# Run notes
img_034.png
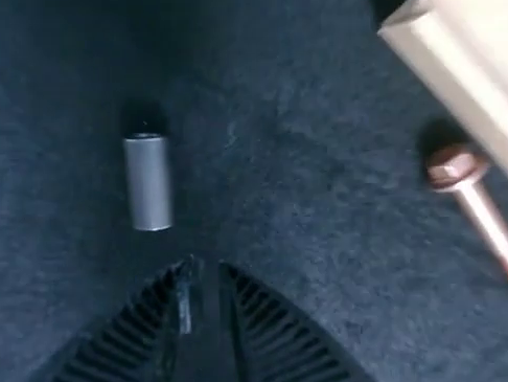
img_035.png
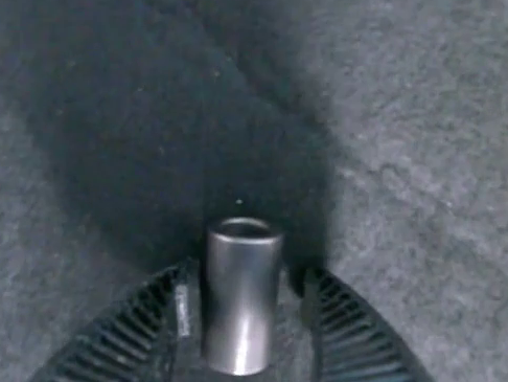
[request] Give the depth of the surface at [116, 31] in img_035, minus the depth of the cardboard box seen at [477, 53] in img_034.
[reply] -4.8 centimeters.
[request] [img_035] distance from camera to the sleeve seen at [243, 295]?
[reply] Roughly 11.1 centimeters.
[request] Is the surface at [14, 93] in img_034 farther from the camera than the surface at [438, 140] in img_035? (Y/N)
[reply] Y.
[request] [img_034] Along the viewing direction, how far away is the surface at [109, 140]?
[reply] Roughly 18.5 centimeters.
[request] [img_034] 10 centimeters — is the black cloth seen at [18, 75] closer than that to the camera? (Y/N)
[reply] N.
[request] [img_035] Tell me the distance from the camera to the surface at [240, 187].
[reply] Roughly 12.8 centimeters.
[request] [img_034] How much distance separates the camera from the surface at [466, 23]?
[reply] Roughly 16.3 centimeters.
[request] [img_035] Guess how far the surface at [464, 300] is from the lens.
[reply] Roughly 13.5 centimeters.
